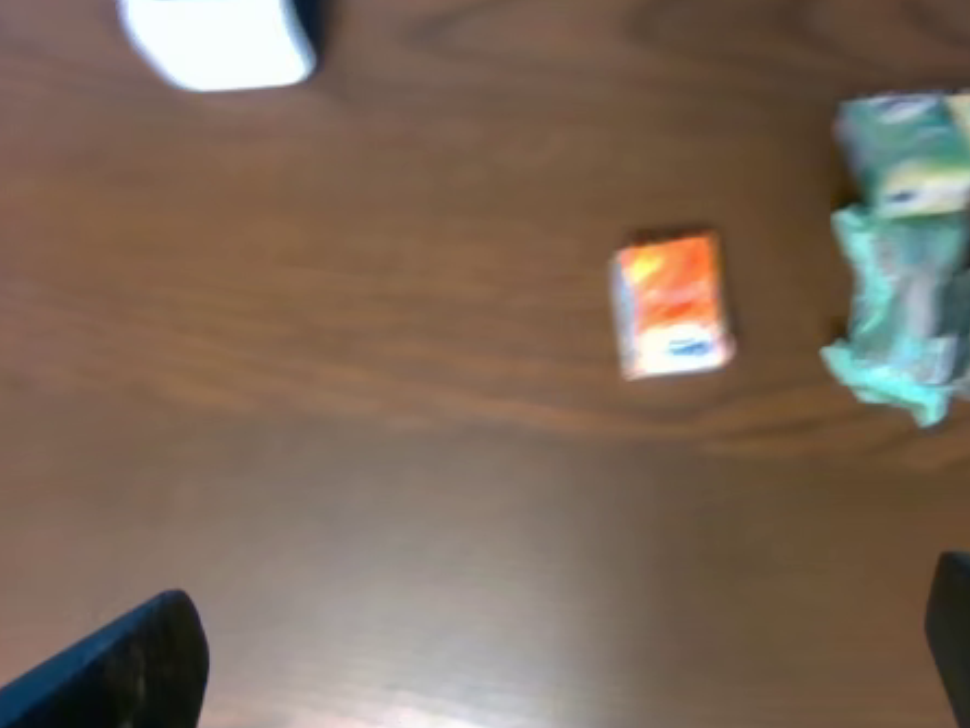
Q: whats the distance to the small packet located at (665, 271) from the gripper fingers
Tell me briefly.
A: My estimate: 32.0 centimeters.
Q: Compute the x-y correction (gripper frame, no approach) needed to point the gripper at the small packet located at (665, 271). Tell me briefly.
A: Move 6.5 centimeters right and 4.0 centimeters down.
